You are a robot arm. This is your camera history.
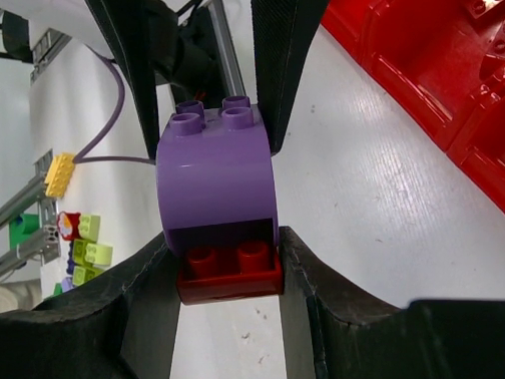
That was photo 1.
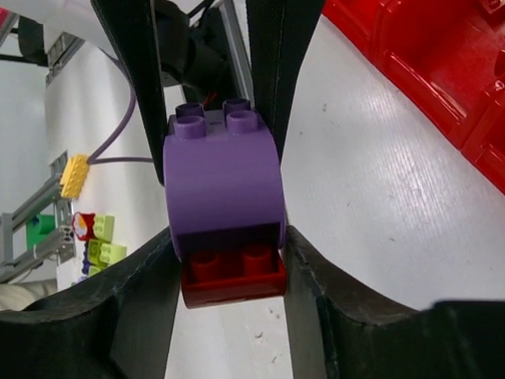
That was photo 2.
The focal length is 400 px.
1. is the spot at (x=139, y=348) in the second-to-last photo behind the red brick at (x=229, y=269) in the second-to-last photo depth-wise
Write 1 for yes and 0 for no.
0
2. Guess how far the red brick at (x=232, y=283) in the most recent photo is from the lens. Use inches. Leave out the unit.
4.8
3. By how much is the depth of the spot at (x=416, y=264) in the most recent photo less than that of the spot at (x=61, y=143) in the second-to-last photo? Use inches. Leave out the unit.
17.8
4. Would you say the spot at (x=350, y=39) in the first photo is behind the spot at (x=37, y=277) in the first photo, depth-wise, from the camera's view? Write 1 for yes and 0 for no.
0
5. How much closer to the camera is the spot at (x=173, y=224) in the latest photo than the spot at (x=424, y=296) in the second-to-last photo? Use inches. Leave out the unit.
9.6
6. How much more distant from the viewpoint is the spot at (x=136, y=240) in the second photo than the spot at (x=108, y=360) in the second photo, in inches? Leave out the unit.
23.3
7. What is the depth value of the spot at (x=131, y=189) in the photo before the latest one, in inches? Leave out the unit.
25.9
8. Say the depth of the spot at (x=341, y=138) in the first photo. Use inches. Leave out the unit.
16.6
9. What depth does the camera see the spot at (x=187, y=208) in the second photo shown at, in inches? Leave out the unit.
4.2
